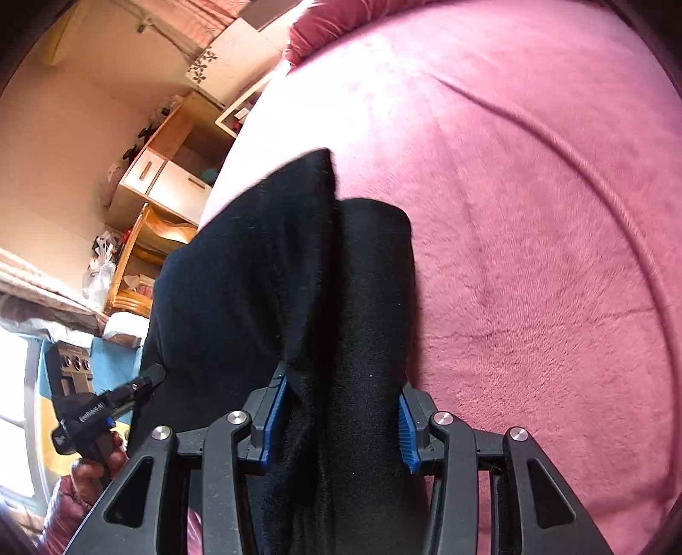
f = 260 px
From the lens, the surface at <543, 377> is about 80mm away.
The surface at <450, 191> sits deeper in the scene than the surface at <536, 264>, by 40mm.
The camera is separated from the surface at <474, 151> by 132mm.
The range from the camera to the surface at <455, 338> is 110mm.
